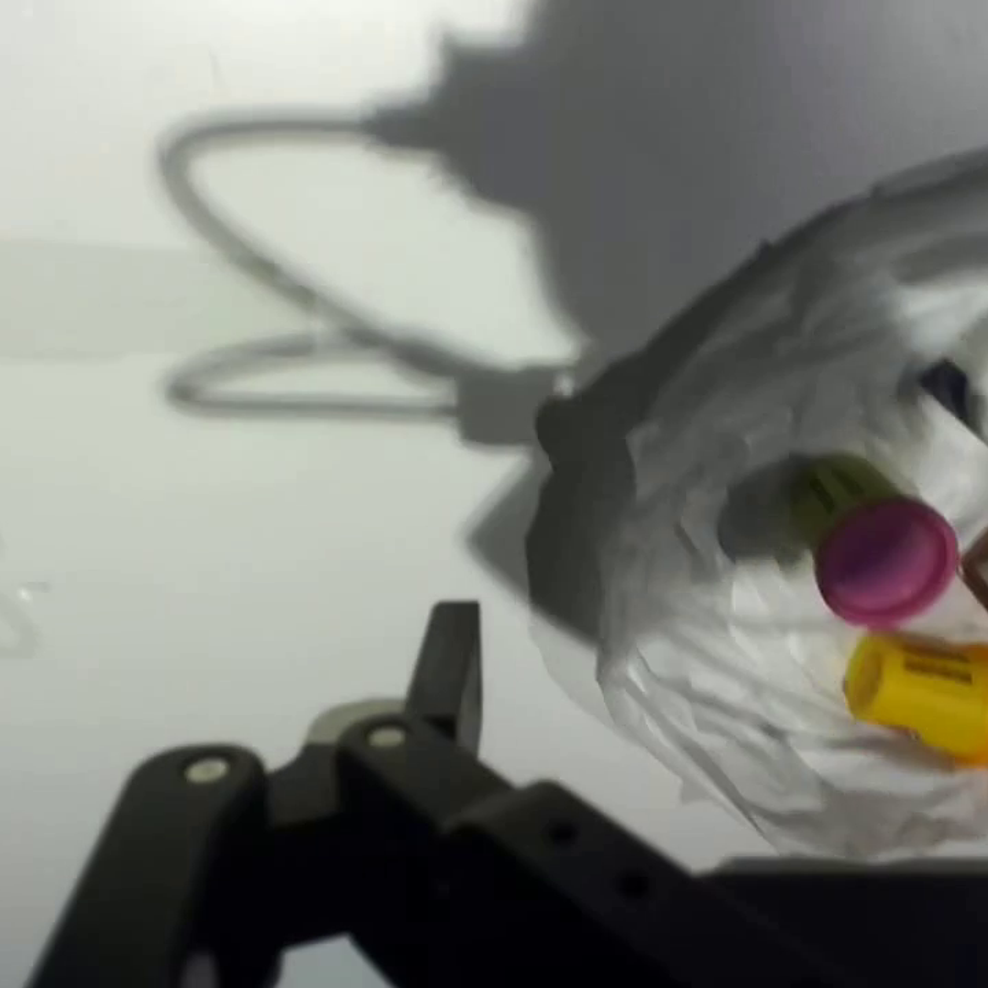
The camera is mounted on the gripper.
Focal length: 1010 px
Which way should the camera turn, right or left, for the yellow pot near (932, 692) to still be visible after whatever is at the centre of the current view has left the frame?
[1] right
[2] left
1
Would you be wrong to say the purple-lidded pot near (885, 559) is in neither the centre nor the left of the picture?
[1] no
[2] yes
1
